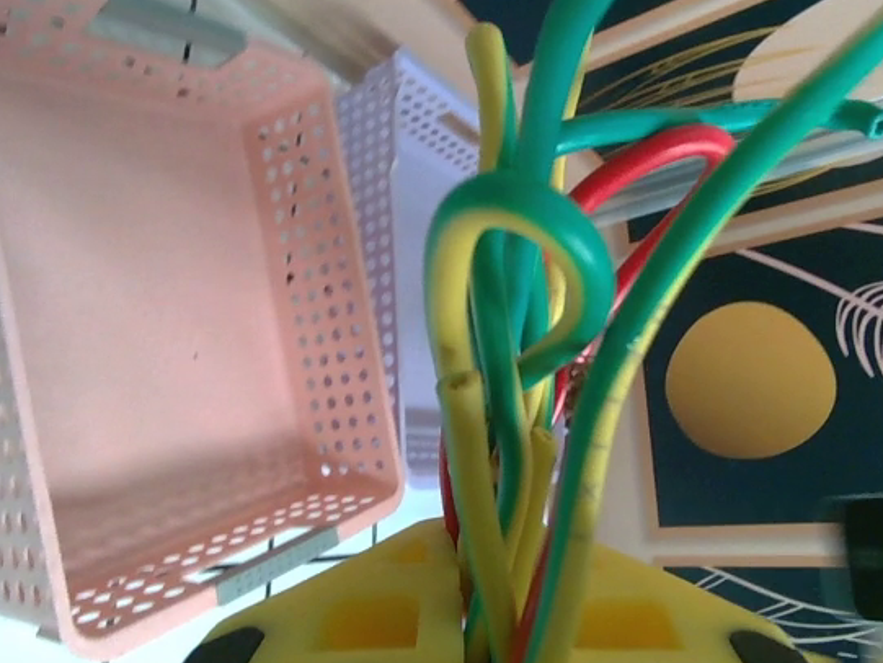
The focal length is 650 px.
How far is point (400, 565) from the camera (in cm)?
7.9
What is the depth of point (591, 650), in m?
0.062
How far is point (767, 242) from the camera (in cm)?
74.4
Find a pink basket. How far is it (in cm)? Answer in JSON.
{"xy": [180, 396], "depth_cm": 38.2}
